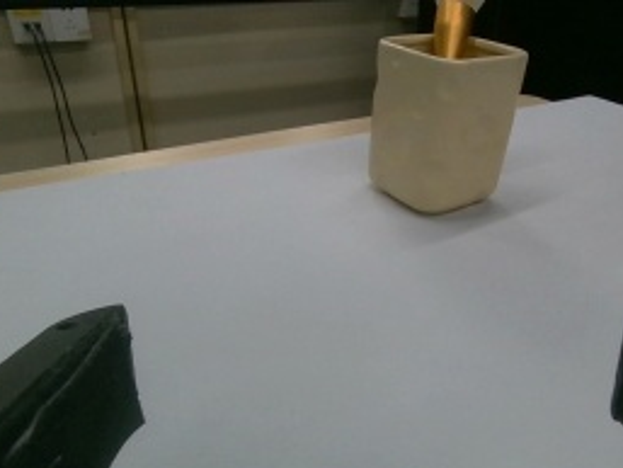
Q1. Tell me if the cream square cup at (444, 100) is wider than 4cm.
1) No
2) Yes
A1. 2) Yes

